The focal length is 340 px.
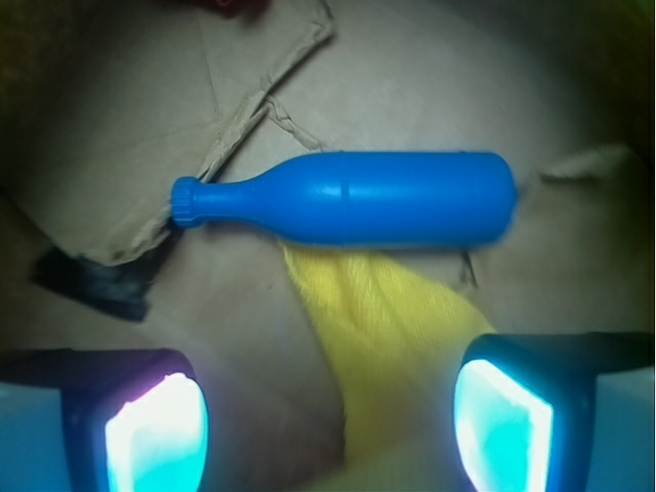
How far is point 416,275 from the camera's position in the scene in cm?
12.4

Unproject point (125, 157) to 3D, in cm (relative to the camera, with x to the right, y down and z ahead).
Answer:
(-7.7, -3.9, 13.7)

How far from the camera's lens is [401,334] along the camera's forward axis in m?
0.117

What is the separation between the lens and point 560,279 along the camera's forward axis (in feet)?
0.410

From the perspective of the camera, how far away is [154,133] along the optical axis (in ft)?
0.450

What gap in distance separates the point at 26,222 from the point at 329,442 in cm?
15.4

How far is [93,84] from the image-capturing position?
0.139 m

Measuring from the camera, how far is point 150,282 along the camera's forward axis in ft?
0.434

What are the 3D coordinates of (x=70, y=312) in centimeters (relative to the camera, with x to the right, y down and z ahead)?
(-9.9, 2.5, 13.2)

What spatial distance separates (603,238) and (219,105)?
163mm

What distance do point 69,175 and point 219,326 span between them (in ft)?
0.298

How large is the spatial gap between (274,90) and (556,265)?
0.131m

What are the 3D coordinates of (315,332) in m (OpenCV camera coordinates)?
(0.001, 0.031, 0.129)

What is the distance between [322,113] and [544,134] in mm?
89

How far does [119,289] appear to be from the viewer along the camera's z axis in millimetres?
132

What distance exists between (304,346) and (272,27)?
5.17 inches

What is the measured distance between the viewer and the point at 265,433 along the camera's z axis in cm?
12.8

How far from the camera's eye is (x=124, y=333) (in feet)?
0.432
